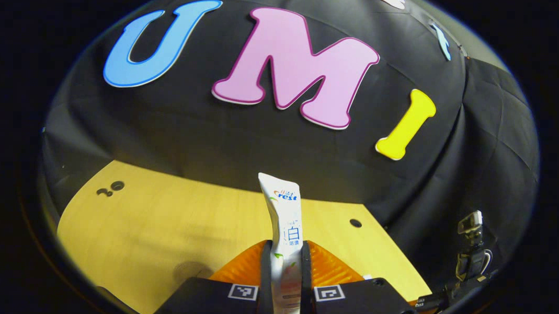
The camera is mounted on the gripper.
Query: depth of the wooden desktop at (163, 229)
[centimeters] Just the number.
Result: 30
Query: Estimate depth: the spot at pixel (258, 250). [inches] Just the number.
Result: 4
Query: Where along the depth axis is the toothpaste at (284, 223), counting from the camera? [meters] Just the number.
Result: 0.12
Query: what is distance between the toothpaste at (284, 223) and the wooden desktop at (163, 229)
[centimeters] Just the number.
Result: 36
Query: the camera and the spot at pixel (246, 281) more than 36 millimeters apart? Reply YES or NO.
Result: YES.
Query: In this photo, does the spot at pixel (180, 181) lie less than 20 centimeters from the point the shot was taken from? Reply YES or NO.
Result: NO.
